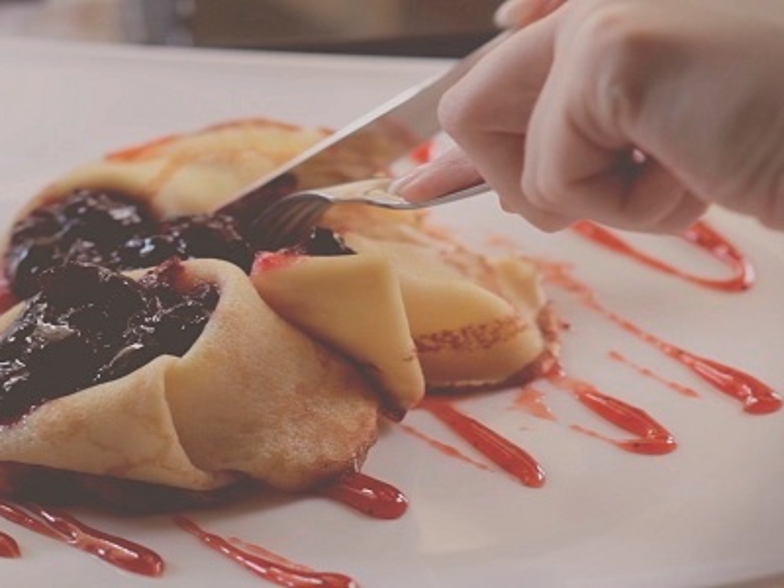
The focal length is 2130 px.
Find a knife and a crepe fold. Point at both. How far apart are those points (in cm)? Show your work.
Knife: at (363, 140), depth ≈ 57.0 cm
Crepe fold: at (181, 408), depth ≈ 49.5 cm
Difference across the image ≈ 8.1 cm
Depth difference = 57.0 − 49.5 = 7.5 cm
Total distance = √(difference across the image² + depth difference²) = √(8.1² + 7.5²) = 11.0 cm
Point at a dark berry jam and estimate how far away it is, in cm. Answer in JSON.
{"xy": [79, 340], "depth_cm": 49.9}
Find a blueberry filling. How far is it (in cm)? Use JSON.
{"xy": [130, 240], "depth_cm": 56.0}
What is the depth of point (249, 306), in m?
0.507
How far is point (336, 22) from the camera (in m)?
0.718
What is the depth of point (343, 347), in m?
0.516
